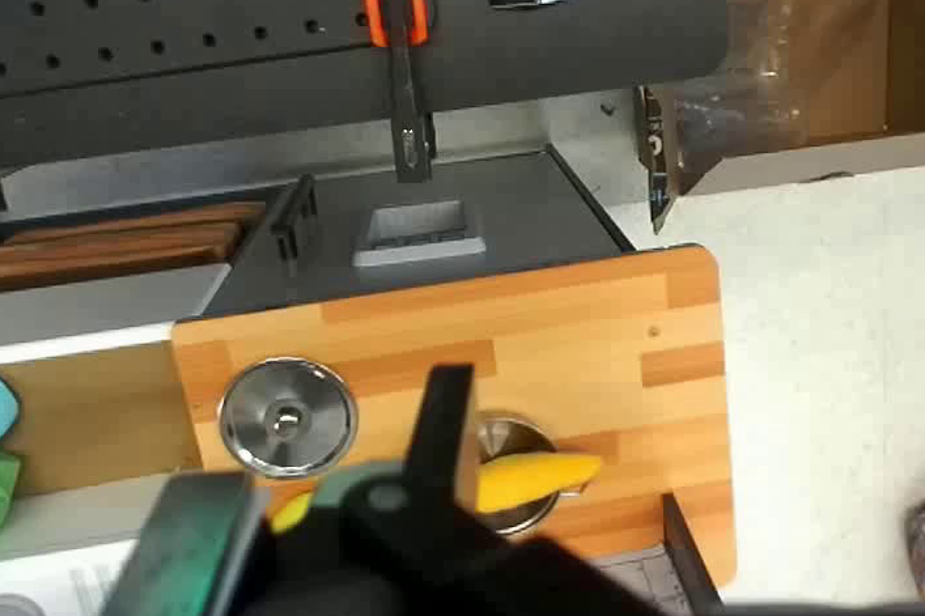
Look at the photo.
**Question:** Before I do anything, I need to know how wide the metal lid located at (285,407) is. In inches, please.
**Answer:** Approximately 4 in.

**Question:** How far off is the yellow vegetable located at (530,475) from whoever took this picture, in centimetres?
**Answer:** Approximately 69 cm.

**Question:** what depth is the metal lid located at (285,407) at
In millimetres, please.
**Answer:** Maybe 695 mm.

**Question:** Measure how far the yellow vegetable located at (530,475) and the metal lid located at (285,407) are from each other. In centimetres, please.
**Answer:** Approximately 18 cm.

